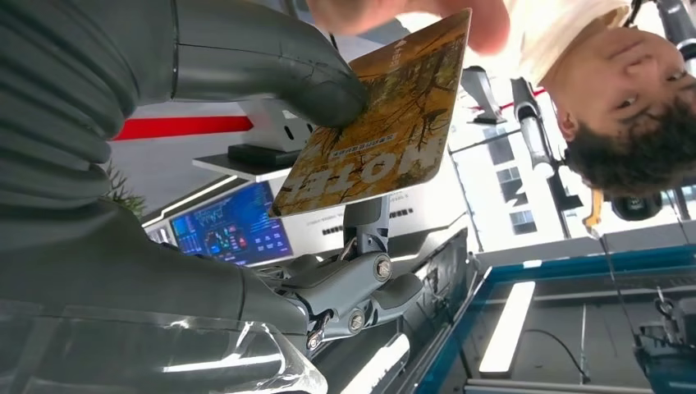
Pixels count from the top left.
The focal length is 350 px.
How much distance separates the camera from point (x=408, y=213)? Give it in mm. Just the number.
5390

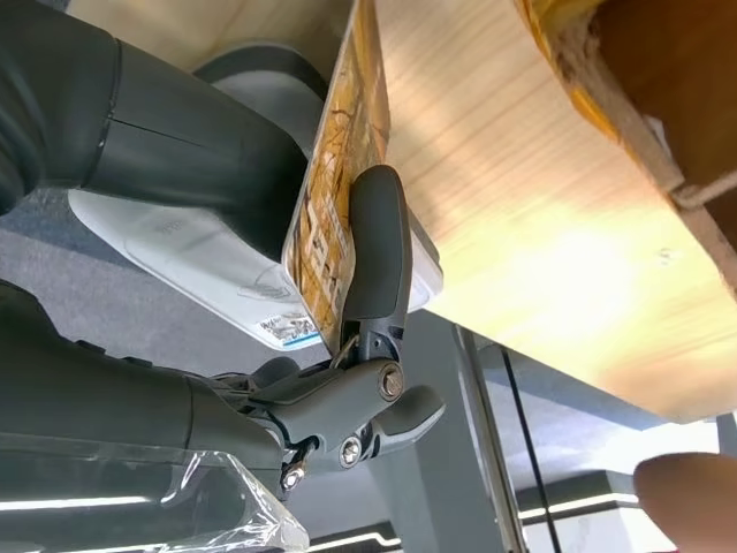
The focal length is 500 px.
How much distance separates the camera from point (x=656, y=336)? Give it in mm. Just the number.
339

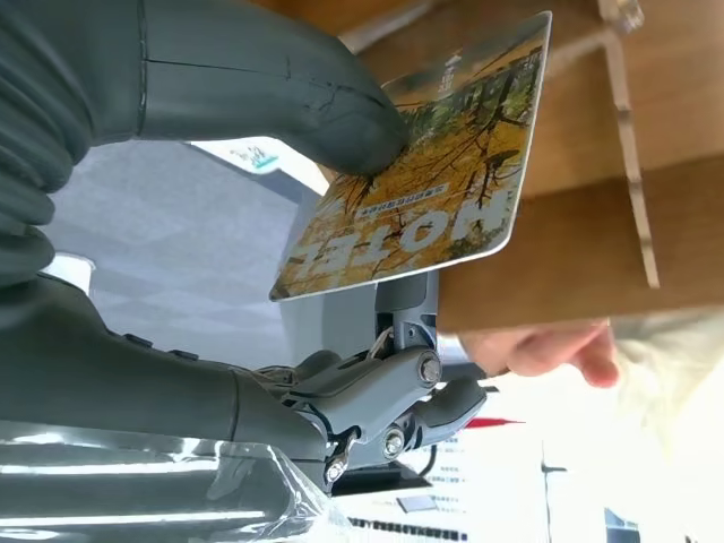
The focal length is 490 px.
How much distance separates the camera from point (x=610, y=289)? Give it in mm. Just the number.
201

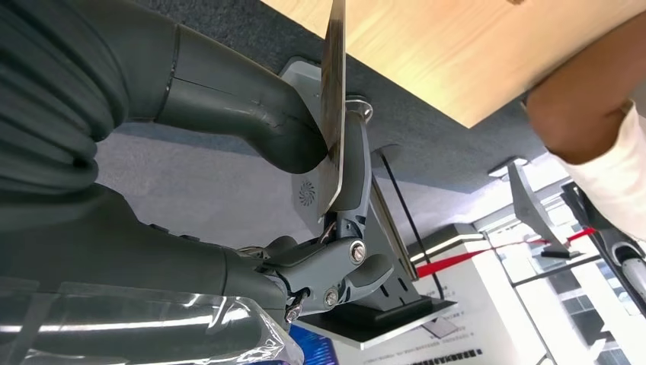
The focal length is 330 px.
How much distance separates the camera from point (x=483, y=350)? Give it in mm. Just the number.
4421

